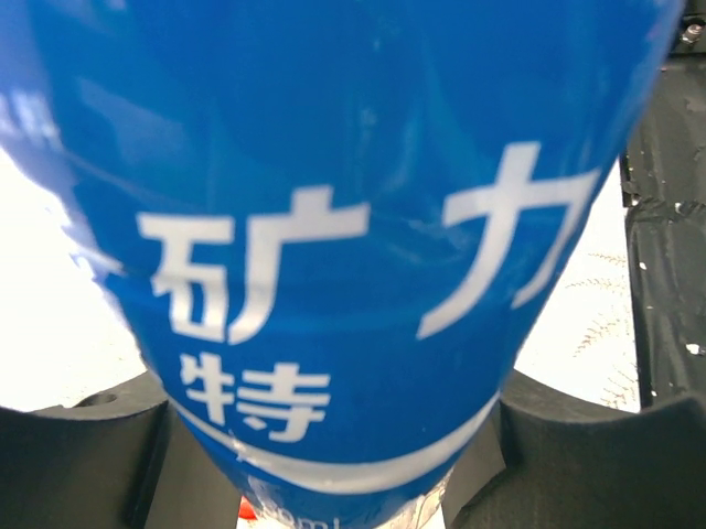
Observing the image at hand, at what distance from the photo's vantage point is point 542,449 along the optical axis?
0.199ft

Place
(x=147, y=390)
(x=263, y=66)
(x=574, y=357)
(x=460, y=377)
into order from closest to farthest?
(x=263, y=66) → (x=460, y=377) → (x=147, y=390) → (x=574, y=357)

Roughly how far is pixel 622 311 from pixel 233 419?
25.6 cm

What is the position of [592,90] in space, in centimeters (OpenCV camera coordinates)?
(2.4, -1.7, 4.1)

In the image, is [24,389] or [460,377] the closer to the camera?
[460,377]

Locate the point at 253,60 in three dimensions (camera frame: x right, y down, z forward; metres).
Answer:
(-0.008, -0.018, 0.037)

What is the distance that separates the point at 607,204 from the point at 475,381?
26.8 centimetres

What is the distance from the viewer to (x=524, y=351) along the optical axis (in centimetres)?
24.6

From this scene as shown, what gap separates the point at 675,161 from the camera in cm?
28.6

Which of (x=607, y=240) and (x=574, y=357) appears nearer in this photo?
(x=574, y=357)

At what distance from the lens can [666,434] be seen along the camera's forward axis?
0.132 feet

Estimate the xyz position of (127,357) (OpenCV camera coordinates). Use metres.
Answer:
(-0.139, 0.057, 0.275)

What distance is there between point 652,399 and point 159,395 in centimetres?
25.3

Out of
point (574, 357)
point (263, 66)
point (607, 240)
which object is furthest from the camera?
point (607, 240)

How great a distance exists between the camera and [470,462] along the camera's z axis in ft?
0.282

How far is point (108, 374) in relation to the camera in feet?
0.891

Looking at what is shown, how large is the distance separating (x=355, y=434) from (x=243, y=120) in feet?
0.148

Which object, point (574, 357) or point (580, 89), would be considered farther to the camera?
point (574, 357)

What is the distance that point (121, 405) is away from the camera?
73 millimetres

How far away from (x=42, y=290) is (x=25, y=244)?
0.047 metres

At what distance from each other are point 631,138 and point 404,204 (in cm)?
32.9

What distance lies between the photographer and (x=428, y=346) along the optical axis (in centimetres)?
5.5

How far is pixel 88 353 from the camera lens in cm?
28.0
